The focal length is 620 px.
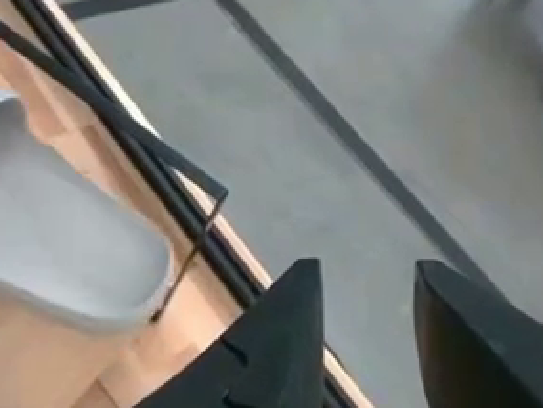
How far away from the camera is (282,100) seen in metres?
2.03

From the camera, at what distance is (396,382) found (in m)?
1.59

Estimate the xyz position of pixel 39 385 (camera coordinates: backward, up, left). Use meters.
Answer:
(-0.414, -0.115, 0.146)

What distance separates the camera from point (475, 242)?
1968 millimetres

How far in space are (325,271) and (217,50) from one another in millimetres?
832

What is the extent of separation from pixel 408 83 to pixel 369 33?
27.0 centimetres

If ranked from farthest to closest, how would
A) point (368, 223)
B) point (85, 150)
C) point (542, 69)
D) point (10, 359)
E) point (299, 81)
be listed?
point (542, 69) → point (299, 81) → point (368, 223) → point (85, 150) → point (10, 359)

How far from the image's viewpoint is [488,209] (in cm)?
207.2

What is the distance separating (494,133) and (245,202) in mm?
1126

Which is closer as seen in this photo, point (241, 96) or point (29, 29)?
point (29, 29)

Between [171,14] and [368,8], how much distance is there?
86.3 centimetres

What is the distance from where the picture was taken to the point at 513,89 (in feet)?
8.32

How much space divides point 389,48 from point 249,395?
2.46 metres

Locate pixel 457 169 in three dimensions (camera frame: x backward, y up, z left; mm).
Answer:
(-2138, 121, -658)

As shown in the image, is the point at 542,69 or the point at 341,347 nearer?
the point at 341,347

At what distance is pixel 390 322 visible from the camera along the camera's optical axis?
66.40 inches

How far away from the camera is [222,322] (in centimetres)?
52.6

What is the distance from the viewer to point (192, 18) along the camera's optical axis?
6.877 ft

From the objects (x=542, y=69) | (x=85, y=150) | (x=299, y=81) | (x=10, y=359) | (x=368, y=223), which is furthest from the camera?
(x=542, y=69)

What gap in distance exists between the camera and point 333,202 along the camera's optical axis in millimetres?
1855

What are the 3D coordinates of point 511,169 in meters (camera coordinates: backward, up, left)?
(-2.239, 0.128, -0.892)

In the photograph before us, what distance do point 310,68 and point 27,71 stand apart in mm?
1638
